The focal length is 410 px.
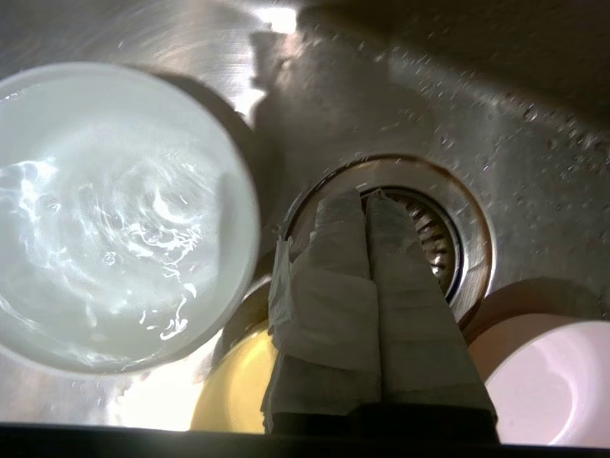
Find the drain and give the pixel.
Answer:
[422, 217]

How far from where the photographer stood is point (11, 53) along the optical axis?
19.9 cm

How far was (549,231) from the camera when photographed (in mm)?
237

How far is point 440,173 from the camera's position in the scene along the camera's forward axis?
8.98 inches

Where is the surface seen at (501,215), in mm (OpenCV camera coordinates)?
(114, -8, 234)

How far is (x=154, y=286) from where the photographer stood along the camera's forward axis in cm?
21.1

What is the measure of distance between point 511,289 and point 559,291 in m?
0.032

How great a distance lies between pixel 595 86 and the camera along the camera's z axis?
0.225 metres

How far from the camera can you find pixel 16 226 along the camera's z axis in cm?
20.1

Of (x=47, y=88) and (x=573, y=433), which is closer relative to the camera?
(x=47, y=88)

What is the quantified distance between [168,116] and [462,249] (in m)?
0.174

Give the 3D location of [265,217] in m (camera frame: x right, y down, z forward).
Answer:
(-0.021, -0.006, 0.220)

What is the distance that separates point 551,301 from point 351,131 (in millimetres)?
160

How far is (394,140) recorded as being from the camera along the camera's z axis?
0.733ft

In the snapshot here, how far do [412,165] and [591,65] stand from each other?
0.116 meters

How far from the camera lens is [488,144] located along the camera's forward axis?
0.745 ft

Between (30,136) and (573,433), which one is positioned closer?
(30,136)
